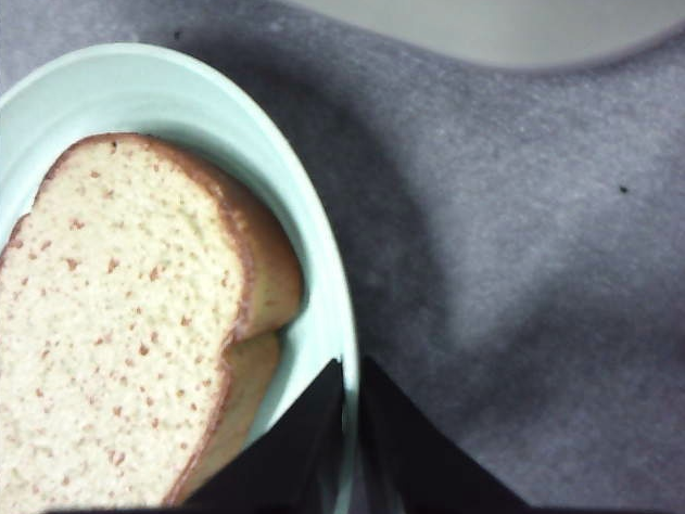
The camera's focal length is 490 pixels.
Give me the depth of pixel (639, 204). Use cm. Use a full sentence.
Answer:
The range from the camera to pixel (639, 204) is 11.5 centimeters.
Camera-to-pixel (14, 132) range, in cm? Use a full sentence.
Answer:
The camera sees pixel (14, 132) at a depth of 16.9 centimeters.
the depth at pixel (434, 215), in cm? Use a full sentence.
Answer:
The z-distance from the camera to pixel (434, 215) is 13.6 centimeters.
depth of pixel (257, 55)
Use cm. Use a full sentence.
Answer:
As far as I can tell, pixel (257, 55) is 16.6 centimeters from the camera.
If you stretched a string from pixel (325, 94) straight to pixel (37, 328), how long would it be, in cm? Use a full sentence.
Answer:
Going straight from pixel (325, 94) to pixel (37, 328) covers 12.1 centimeters.
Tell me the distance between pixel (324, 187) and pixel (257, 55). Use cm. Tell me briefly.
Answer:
Straight-line distance, pixel (324, 187) to pixel (257, 55): 5.4 centimeters.
